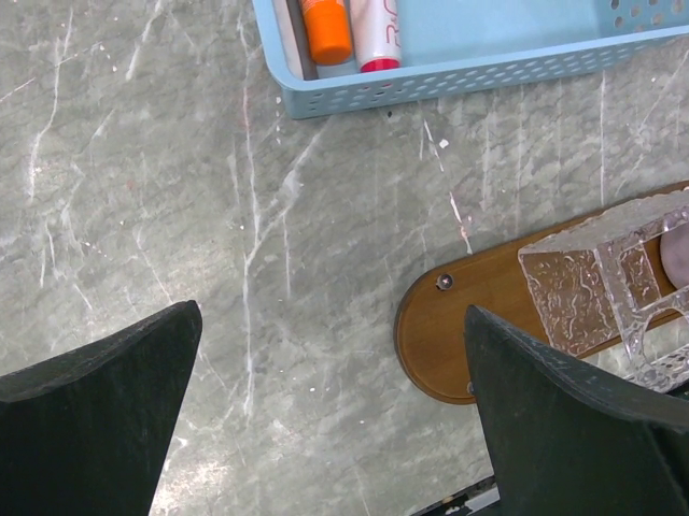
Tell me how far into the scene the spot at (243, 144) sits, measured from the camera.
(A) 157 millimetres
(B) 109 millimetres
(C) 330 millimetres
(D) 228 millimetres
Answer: (C) 330 millimetres
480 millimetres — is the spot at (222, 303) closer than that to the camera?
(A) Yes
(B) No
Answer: (A) Yes
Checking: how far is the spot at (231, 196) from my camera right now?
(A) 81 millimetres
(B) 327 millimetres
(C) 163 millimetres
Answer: (B) 327 millimetres
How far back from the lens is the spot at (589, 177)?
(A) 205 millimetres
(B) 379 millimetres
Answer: (B) 379 millimetres
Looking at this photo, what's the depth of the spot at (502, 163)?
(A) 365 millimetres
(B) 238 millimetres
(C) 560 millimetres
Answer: (A) 365 millimetres
